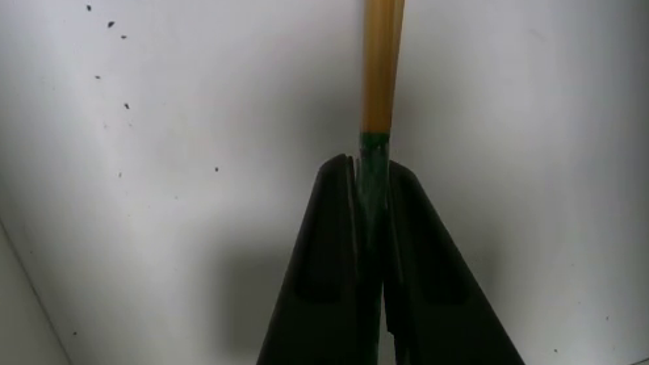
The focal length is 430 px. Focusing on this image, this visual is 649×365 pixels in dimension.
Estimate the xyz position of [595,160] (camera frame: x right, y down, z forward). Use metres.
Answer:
(0.097, -0.008, 0.151)

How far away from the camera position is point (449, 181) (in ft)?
0.47

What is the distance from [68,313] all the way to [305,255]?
9.2 centimetres

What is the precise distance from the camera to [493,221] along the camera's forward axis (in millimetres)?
148

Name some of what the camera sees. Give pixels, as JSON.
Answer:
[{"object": "white drawer floor", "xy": [179, 146]}]

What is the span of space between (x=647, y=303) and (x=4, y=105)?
0.770 ft

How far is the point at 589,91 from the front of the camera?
145mm

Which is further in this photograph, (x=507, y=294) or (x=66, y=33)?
(x=507, y=294)

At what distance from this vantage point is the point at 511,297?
157 mm

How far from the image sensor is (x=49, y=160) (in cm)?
12.6

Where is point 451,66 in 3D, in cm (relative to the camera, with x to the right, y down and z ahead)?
(4.0, -3.6, 13.3)

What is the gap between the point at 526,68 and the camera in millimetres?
137

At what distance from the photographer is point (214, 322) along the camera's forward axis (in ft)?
0.47

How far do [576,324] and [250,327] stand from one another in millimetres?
125

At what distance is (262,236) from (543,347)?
117 mm

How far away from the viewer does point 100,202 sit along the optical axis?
0.13m
